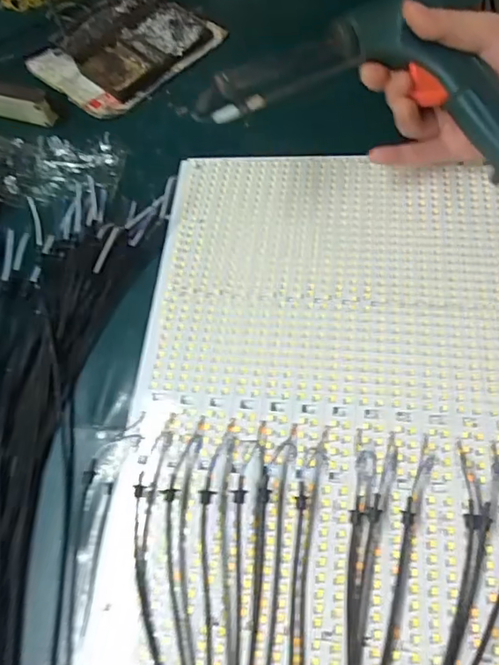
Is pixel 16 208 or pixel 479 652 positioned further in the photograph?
pixel 16 208

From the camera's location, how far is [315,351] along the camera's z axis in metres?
0.33

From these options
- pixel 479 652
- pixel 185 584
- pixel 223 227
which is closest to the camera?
pixel 479 652

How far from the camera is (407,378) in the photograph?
317 mm

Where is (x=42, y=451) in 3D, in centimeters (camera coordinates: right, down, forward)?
(-11.7, 6.6, 33.0)

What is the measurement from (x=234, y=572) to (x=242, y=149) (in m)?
0.29

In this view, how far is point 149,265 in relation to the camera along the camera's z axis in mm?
379

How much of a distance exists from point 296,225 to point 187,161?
10.7 centimetres

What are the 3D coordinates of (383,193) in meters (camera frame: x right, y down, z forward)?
(0.096, -0.100, 0.373)

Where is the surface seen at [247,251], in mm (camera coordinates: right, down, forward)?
(-1, -57, 368)

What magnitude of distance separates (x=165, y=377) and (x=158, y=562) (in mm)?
98

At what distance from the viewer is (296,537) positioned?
0.29m

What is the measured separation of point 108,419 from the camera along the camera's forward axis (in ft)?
1.13

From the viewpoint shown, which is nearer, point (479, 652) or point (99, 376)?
point (479, 652)

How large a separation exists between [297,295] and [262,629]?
181mm

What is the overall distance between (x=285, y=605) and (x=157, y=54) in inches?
16.82

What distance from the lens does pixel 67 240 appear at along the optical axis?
0.38 m

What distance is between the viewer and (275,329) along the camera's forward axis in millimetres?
343

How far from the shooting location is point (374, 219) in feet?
1.20

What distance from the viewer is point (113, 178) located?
415mm

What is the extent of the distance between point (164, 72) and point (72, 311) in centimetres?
23.7

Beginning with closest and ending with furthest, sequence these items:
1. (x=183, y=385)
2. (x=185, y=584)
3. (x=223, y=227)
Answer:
(x=185, y=584) → (x=183, y=385) → (x=223, y=227)
